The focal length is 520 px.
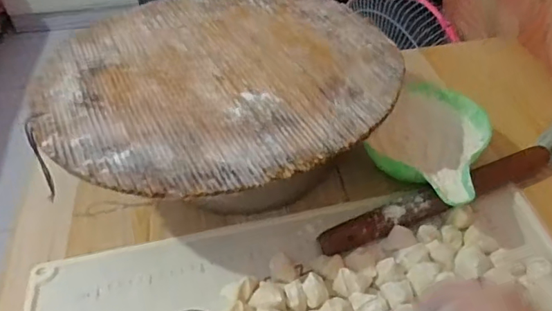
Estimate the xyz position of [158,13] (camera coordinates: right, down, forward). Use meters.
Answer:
(-0.138, -0.170, 0.647)

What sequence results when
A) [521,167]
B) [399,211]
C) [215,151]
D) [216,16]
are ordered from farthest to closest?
[216,16] > [521,167] > [399,211] > [215,151]

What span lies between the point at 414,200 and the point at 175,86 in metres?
0.264

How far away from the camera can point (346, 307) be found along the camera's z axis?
0.450 meters

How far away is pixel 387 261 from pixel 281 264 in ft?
0.325

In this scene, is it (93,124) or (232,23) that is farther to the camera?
(232,23)

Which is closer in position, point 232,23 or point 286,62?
point 286,62

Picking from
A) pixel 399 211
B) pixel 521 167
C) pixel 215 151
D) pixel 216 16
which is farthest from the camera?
pixel 216 16

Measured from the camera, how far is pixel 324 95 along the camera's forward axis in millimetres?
493

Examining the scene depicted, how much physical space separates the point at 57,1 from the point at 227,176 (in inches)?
70.17

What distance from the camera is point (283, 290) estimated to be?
478mm

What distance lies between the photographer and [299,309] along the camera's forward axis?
1.517 feet

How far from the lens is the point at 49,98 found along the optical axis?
533 mm

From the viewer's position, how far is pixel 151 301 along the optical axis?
1.635ft

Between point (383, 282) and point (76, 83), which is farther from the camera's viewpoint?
point (76, 83)

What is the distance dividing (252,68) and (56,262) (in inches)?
10.63

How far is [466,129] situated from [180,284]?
0.349 meters

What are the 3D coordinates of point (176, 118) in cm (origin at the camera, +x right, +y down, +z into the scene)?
(-8.9, -3.3, 49.0)

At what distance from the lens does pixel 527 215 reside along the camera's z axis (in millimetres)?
529

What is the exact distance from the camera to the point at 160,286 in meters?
0.510

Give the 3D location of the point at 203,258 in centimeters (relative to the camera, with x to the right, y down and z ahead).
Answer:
(-7.0, 10.2, 52.9)

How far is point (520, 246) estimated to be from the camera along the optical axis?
0.503 metres

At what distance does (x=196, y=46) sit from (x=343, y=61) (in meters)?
0.161
